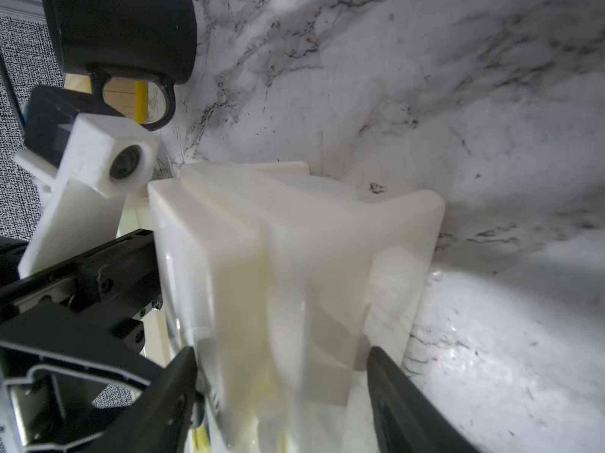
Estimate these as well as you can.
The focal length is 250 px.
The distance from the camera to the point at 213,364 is 8 cm.
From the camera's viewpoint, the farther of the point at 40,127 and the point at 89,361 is the point at 40,127.
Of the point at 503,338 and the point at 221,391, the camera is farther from the point at 503,338.
